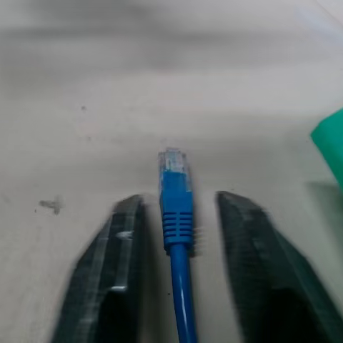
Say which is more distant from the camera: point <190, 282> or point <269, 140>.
Point <269, 140>.
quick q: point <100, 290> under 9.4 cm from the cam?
Yes.
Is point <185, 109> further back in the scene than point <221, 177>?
Yes.
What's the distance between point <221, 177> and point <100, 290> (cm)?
7.4 cm.
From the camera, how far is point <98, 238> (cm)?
7.3 cm.
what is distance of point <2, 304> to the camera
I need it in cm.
8.2 cm.
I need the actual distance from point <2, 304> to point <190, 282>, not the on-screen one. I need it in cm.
5.9 cm.
